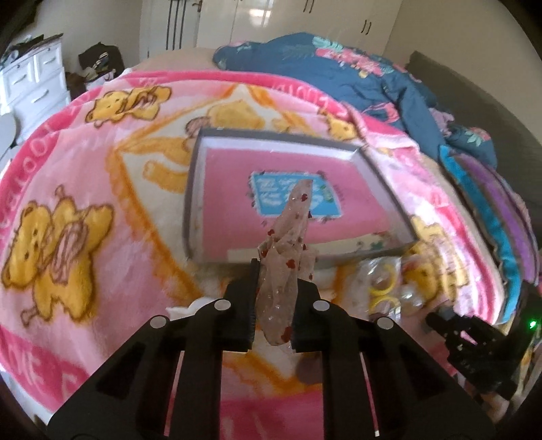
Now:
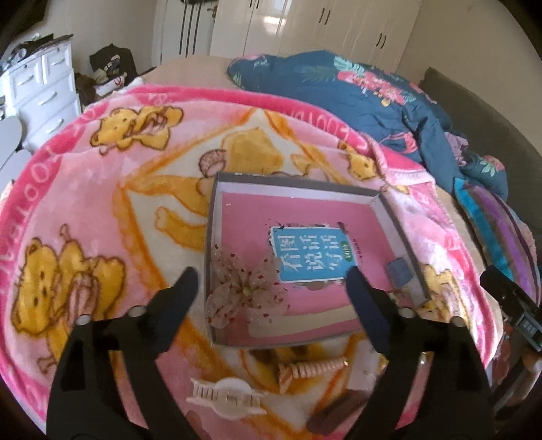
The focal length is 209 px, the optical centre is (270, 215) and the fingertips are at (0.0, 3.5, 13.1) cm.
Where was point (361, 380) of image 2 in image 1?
[351, 310]
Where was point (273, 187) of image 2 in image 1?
[253, 140]
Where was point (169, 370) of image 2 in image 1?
[146, 304]
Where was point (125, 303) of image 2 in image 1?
[111, 242]
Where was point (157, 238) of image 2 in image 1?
[144, 185]
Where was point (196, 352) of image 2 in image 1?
[175, 284]
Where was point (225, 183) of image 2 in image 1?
[208, 138]
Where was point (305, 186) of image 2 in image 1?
[284, 139]
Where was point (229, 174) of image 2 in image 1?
[212, 130]
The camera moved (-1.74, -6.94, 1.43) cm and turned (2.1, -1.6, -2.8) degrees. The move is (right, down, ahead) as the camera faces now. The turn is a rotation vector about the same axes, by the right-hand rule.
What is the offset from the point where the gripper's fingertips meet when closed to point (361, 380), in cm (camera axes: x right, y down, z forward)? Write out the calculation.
Same point in image 1: (351, 310)
Lens distortion: too large to triangulate
Depth by eye ≈ 17.2 cm
Right of the camera ≈ 10.7 cm
Down from the camera ≈ 19.5 cm
From the fingertips = (right, down, depth) - fingertips = (10.7, 19.5, 17.2) - (0.0, 3.5, 13.1) = (10.7, 16.0, 4.1) cm
Would the fingertips close on that exact spot? no
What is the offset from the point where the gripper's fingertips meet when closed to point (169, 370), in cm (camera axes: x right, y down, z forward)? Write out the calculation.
Same point in image 1: (146, 304)
Lens distortion: too large to triangulate
Depth by eye ≈ 14.4 cm
Right of the camera ≈ -10.0 cm
Down from the camera ≈ 15.2 cm
From the fingertips = (right, down, depth) - fingertips = (-10.0, 15.2, 14.4) - (0.0, 3.5, 13.1) = (-10.0, 11.7, 1.3) cm
Would the fingertips close on that exact spot? no
